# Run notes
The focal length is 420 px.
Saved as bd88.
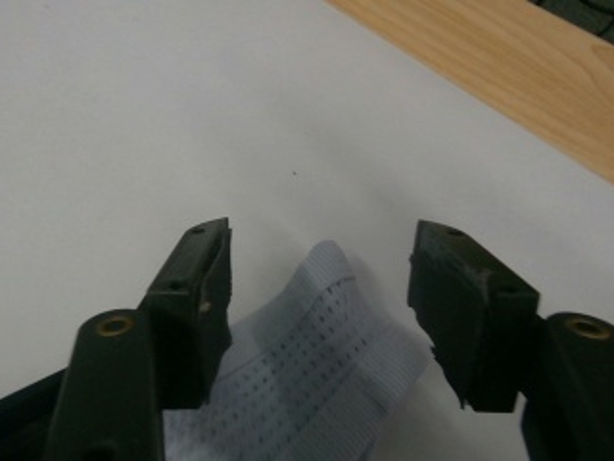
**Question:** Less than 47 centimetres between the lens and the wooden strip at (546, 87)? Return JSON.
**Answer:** {"answer": true}

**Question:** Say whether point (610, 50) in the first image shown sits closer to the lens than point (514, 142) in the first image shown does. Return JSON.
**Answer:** {"answer": false}

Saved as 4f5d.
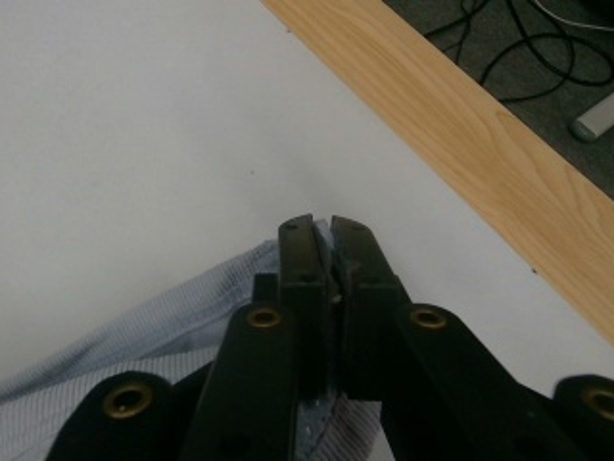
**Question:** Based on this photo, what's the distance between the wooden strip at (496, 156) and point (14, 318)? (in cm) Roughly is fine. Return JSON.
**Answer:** {"answer_cm": 28}

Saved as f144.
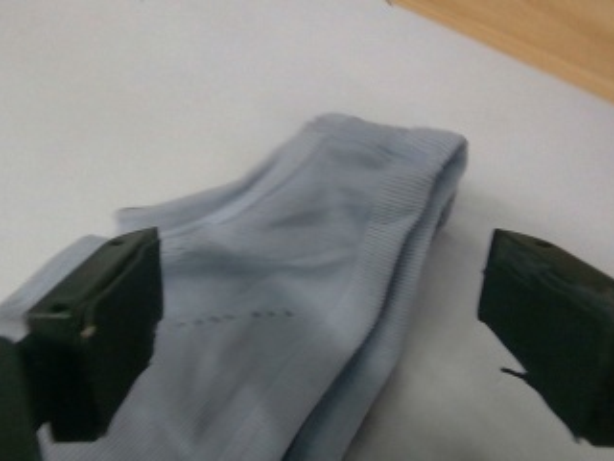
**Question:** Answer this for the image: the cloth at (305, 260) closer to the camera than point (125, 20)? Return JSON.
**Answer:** {"answer": true}

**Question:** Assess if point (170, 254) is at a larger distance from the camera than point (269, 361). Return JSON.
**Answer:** {"answer": true}

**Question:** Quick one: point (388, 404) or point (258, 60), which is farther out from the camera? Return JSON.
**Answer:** {"answer": "point (258, 60)"}

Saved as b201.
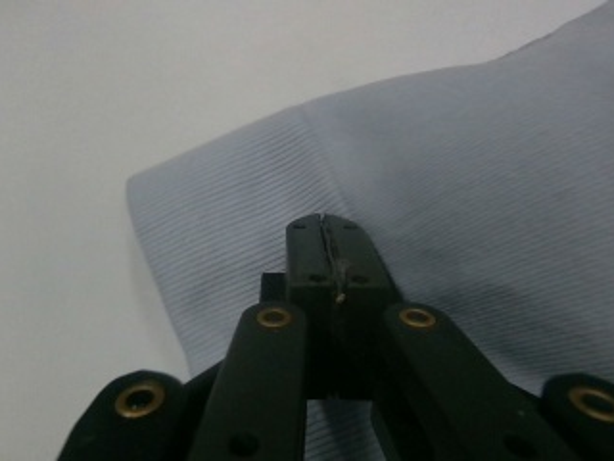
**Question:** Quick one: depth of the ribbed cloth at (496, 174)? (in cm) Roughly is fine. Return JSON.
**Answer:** {"answer_cm": 11}

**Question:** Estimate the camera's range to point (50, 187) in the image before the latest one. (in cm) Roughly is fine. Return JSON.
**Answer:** {"answer_cm": 19}

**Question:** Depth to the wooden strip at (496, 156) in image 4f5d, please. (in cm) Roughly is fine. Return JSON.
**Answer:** {"answer_cm": 27}

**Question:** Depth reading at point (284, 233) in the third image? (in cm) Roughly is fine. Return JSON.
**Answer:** {"answer_cm": 15}

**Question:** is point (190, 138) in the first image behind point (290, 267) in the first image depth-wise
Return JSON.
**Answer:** {"answer": true}

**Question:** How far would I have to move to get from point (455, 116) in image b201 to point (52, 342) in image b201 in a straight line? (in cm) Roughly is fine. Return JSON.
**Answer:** {"answer_cm": 14}

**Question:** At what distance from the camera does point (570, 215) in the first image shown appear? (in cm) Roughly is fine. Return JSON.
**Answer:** {"answer_cm": 16}

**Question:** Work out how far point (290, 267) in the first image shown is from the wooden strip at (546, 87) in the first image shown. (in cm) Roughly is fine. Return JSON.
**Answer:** {"answer_cm": 16}

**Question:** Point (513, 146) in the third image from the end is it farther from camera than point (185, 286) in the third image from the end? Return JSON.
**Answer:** {"answer": true}

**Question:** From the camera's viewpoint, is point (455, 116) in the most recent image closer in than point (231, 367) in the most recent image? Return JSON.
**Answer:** {"answer": false}

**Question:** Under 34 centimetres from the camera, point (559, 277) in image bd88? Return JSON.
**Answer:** {"answer": true}

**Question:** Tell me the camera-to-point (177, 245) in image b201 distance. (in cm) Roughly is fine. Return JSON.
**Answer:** {"answer_cm": 11}

